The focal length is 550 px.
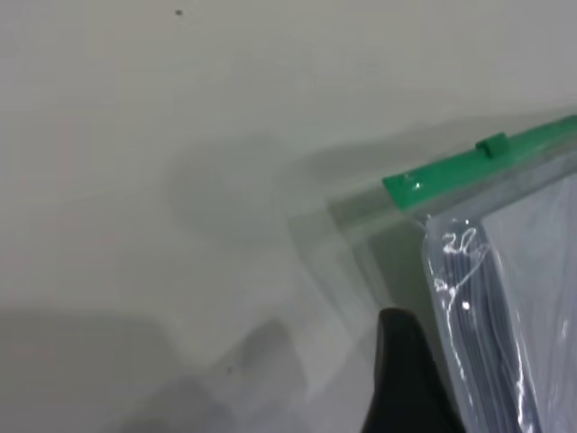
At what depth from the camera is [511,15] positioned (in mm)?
287

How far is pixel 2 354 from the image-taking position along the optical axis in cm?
13.2

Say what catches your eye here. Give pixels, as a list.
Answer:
- zipper (523, 147)
- slider (491, 145)

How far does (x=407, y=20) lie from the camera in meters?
0.245

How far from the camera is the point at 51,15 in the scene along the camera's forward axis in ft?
0.527

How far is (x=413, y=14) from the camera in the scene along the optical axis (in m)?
0.248

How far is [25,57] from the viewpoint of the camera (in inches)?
6.05
